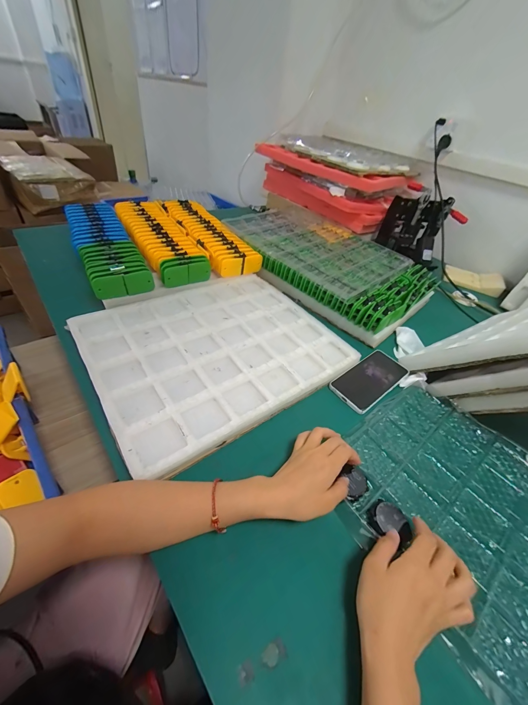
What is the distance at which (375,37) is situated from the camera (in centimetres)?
99.6

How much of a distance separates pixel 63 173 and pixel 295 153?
117.4cm

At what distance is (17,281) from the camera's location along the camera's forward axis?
1.346 m

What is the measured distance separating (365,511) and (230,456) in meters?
0.190

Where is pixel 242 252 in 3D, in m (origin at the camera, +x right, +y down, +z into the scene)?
(-0.053, -0.250, 0.693)

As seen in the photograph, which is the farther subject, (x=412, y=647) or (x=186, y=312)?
(x=186, y=312)

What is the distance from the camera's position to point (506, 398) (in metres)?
0.432

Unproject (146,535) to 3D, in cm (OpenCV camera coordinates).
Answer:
(-11.8, 18.3, 27.7)

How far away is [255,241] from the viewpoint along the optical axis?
741mm

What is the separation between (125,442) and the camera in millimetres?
353

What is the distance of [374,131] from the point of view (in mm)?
1111

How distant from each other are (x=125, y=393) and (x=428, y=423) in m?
0.493

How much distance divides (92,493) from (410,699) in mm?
327

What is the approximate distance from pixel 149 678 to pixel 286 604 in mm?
593

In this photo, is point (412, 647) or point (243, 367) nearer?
point (412, 647)

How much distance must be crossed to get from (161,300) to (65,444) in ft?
1.026

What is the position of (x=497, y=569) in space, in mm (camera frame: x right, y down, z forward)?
(281, 261, 333)

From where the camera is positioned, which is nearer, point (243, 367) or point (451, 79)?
point (243, 367)

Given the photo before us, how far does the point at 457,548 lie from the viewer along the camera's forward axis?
1.122 feet

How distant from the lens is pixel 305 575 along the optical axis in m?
0.302

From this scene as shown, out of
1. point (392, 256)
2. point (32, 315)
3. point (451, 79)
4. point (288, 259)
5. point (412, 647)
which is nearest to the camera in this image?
point (412, 647)

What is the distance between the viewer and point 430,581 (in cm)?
26.6

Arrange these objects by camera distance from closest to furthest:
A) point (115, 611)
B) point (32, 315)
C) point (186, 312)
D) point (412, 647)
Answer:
point (412, 647)
point (115, 611)
point (186, 312)
point (32, 315)
